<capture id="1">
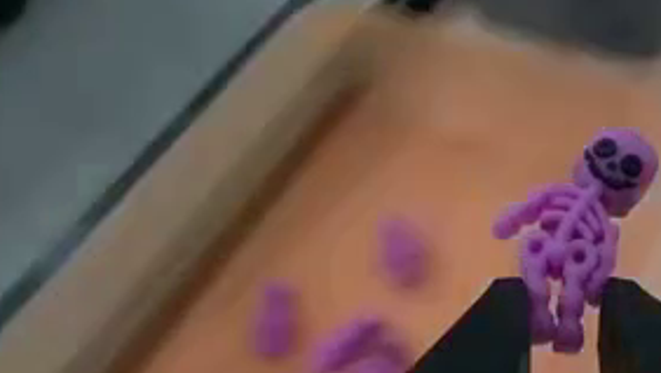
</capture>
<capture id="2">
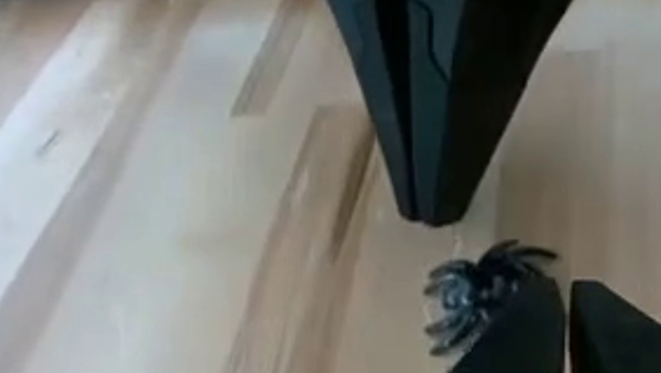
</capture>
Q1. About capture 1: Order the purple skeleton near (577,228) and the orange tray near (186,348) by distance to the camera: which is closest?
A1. the purple skeleton

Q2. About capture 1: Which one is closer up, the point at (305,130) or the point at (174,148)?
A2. the point at (174,148)

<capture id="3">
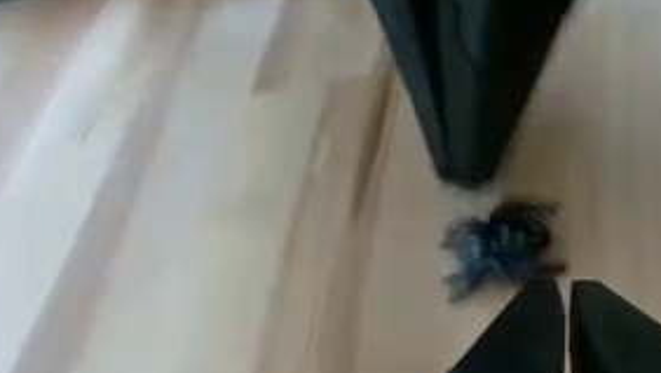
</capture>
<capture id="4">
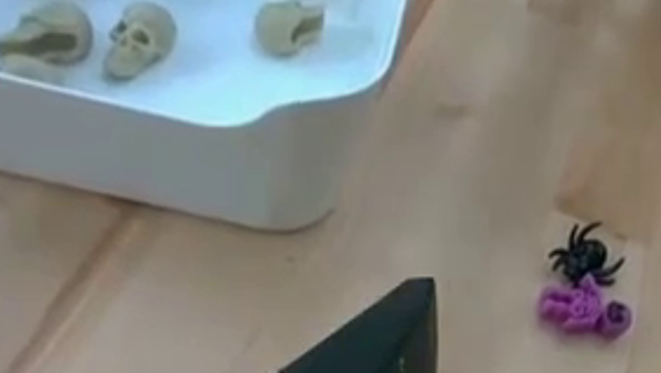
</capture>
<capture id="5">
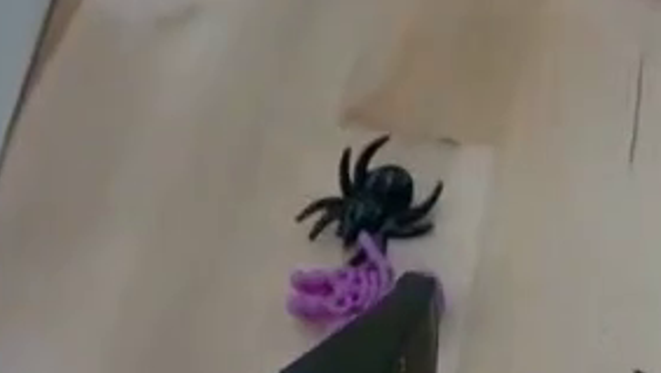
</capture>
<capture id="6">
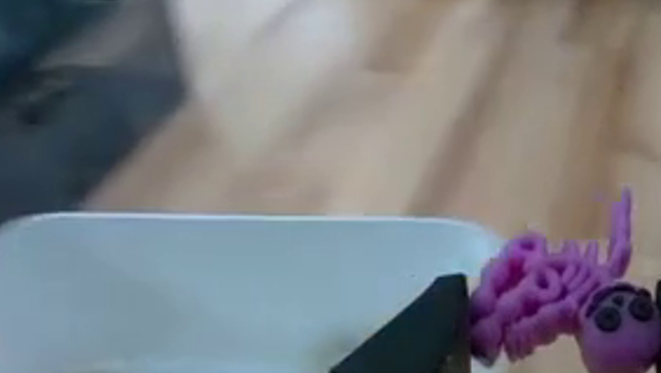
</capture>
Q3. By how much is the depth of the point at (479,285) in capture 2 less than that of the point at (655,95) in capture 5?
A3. 2.6cm

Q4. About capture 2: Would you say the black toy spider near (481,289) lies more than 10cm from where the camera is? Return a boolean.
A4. true

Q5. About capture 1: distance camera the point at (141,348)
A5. 36.6cm

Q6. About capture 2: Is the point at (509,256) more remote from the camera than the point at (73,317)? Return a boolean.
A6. false

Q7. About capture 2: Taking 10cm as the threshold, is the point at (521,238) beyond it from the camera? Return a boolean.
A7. true

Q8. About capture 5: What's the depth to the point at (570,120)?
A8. 18.9cm

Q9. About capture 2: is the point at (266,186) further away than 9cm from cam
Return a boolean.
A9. true

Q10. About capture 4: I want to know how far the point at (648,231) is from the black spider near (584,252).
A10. 4.0cm

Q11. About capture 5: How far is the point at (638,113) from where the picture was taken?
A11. 18.6cm

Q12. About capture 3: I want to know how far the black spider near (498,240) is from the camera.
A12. 17.8cm

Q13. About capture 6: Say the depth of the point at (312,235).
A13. 28.6cm

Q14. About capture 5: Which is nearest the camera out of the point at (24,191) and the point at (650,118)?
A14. the point at (650,118)

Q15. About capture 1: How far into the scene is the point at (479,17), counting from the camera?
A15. 41.5cm

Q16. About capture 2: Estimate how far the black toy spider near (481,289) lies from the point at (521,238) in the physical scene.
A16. 1.7cm

